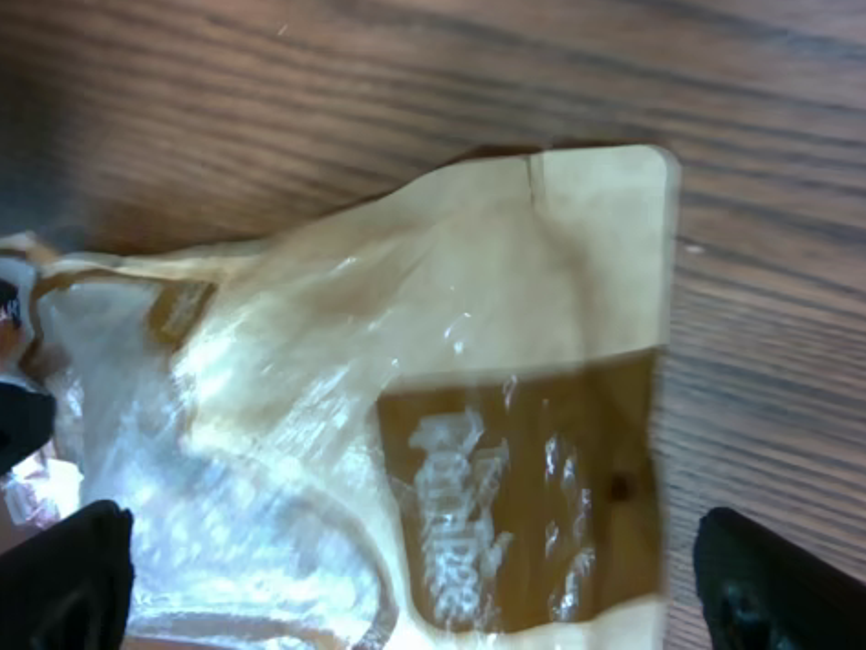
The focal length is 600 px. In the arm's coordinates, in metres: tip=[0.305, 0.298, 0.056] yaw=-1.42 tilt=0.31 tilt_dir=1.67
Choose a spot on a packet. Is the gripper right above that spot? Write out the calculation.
Packet: at (352, 387)
Where the gripper would land: (502, 374)
Gap right in the picture ≈ -0.038 m
Gap up in the picture ≈ -0.009 m
Picture right, in the arm's axes = (cos(yaw), sin(yaw)) = (cos(-1.42), sin(-1.42)) = (0.150, -0.989)
Picture up, in the arm's axes = (-sin(yaw), cos(yaw)) = (0.989, 0.150)
Move = gap right * picture right + gap up * picture up = -0.038 * (0.150, -0.989) + (-0.009) * (0.989, 0.150) = (-0.015, 0.036) m
Target = tip + move = (0.305, 0.298) + (-0.015, 0.036) = (0.290, 0.334) m
Length of the move = sqrt((-0.015)^2 + 0.036^2) = 0.039 m
Lined up (within 0.02 m)? 0.039 >= 0.02, so no
